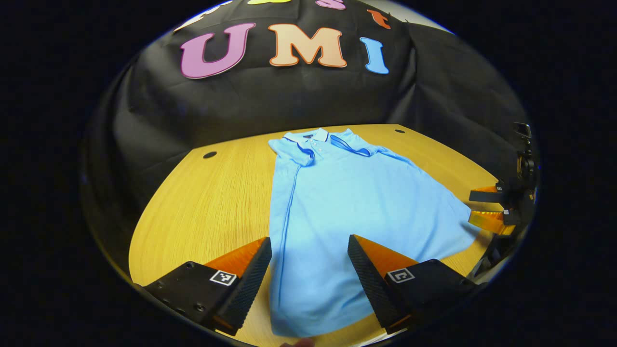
Along the camera's viewing axis, point (404, 126) is 32.0 inches out.
Point (261, 113) lies at roughly 22.3 inches from the camera.
As far as I can tell, the light blue polo shirt @ (347, 203) is 10.1 inches from the camera.
The distance between the lens and the wooden table @ (203, 203) is 10.2 inches.
